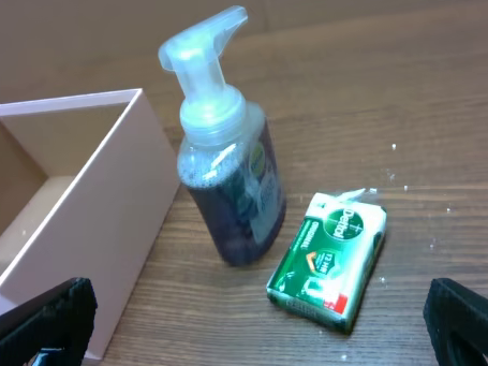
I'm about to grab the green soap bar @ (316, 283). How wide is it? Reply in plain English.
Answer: 54 mm
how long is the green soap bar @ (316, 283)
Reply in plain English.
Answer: I'd guess 85 mm.
